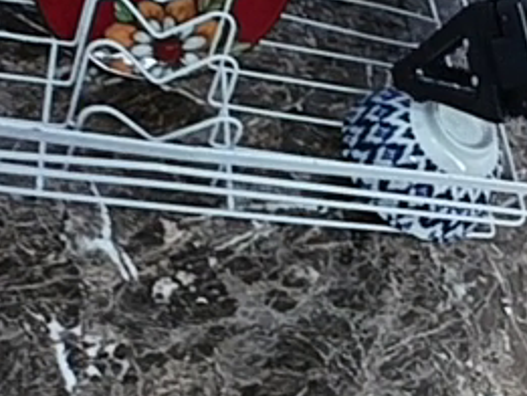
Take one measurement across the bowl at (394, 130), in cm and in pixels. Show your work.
Real span ≈ 9.3 cm
Opposite edges: (344, 141), (485, 190)
Span in the image = √((485 − 344)² + (190 − 141)²) = 149 px
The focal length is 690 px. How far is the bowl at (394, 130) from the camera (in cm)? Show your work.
Distance from the camera = focal length × real span ÷ span in the image = 690 × 9.3 ÷ 149 = 43.1 cm
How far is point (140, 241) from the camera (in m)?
0.387
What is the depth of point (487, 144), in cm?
43.1
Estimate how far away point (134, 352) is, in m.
0.350
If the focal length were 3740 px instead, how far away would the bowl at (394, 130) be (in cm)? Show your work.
Distance from the camera = focal length × real span ÷ span in the image = 3740 × 9.3 ÷ 149 = 233.4 cm
